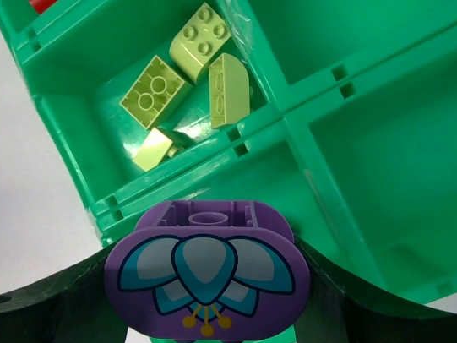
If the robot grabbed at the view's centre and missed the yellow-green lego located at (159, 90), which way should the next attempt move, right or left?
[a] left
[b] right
a
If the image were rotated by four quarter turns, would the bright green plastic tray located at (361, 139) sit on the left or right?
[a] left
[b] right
b
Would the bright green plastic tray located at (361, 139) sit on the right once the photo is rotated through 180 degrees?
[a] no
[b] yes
a
